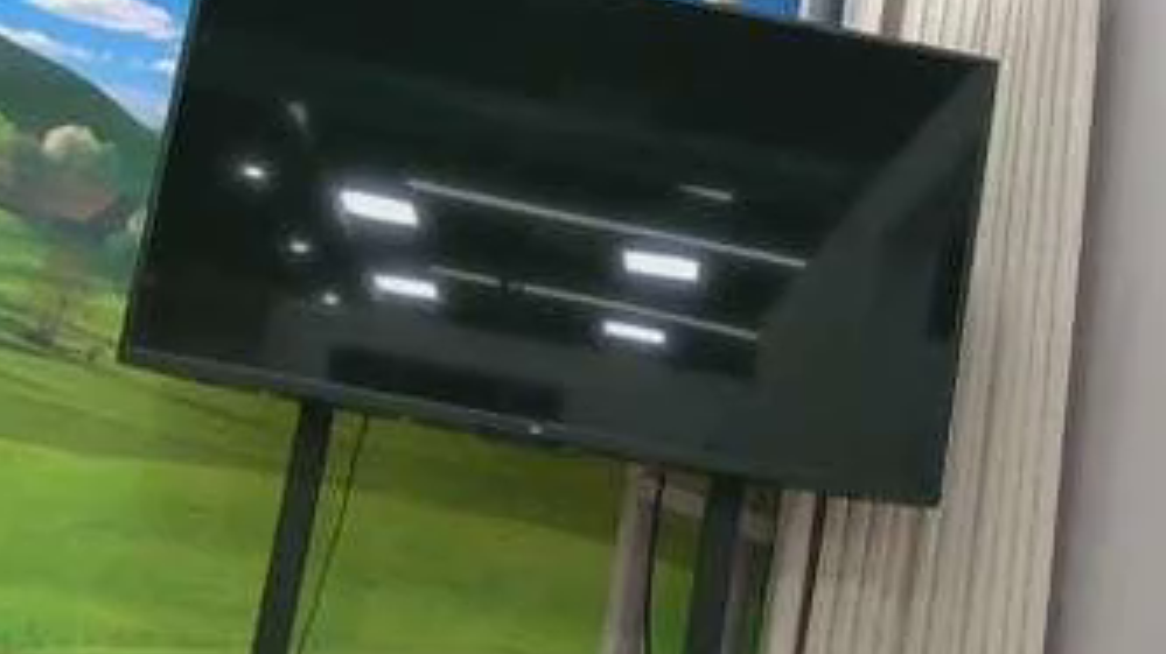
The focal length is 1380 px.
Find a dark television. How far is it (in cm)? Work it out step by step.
Location: (544, 253)
Edges: (165, 133), (965, 293)
Size in pixels = sqrt((965 - 165)^2 + (293 - 133)^2) = 816 px
Real size ≈ 95.8 cm
Depth = focal length * real size / size in pixels = 1380 * 95.8 / 816 = 162.0 cm
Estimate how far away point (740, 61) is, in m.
1.647
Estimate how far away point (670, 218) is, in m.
1.618
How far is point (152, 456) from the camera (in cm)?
176.9
